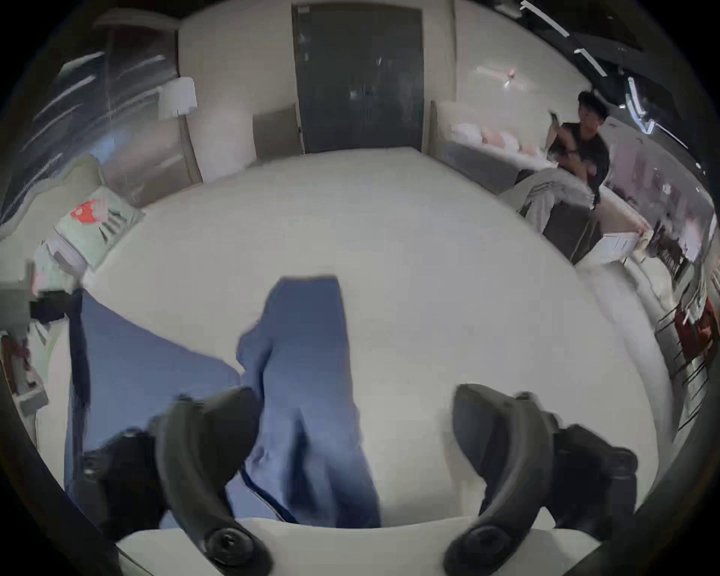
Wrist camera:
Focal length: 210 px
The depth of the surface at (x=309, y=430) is 14.1 cm.
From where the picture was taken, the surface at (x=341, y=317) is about 22.9 cm away.
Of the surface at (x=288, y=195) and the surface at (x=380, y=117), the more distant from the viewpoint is the surface at (x=380, y=117).
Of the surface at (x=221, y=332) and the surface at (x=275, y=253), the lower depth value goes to the surface at (x=221, y=332).
